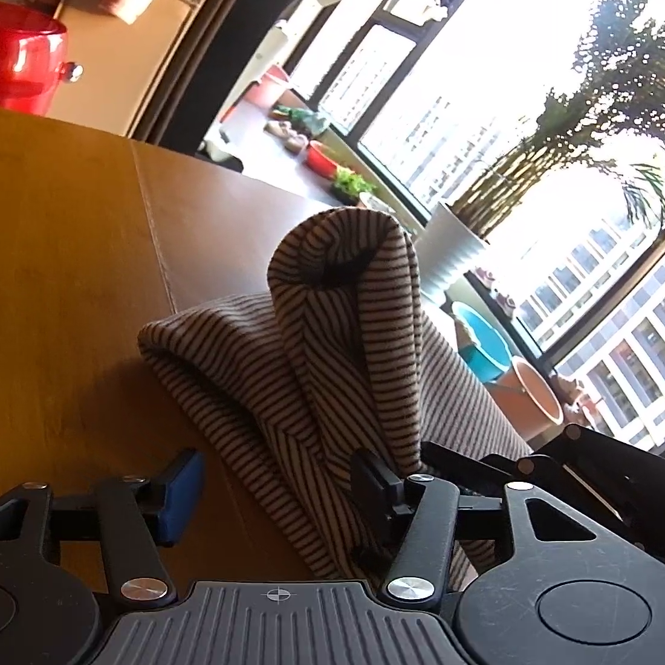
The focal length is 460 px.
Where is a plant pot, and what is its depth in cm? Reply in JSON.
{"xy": [448, 250], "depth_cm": 183.0}
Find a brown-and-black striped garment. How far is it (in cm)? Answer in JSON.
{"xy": [327, 365], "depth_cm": 17.9}
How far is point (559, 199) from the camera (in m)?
1.763
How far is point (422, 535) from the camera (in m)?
0.076
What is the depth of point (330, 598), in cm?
6.0
